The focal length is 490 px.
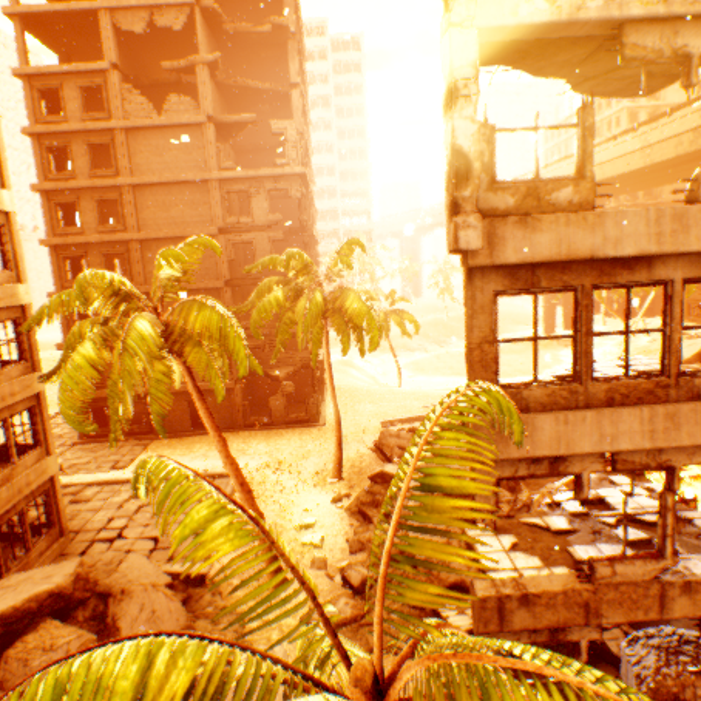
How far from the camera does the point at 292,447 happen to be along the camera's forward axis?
2813 cm

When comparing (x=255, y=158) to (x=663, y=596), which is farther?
(x=255, y=158)

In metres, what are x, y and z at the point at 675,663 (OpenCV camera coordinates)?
(5.83, 5.61, 9.01)

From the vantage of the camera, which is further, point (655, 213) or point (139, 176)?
point (139, 176)

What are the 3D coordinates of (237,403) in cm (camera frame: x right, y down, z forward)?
(-708, 331, 3075)

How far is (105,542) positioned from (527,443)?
1649cm

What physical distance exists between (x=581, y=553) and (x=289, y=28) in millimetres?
33026

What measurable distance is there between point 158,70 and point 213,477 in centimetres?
2956

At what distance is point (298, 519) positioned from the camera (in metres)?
18.5

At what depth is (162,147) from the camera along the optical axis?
28309 mm

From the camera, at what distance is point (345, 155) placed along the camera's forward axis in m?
79.2

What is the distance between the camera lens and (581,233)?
722 cm

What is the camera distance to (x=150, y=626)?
1181cm

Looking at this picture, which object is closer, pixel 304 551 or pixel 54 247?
pixel 304 551

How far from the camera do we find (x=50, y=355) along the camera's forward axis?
53196mm

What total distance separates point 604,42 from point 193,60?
85.3 ft

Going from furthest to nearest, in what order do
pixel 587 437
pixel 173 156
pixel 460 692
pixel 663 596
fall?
pixel 173 156, pixel 663 596, pixel 587 437, pixel 460 692

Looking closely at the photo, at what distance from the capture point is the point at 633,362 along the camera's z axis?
10896 mm

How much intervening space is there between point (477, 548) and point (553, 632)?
1.74 metres

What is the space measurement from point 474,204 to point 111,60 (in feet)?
94.6

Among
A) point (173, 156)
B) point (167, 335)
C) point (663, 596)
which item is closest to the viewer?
point (663, 596)

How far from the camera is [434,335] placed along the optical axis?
69.9 metres

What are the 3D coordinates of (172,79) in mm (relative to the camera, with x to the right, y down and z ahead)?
(-10488, -15939, 28713)
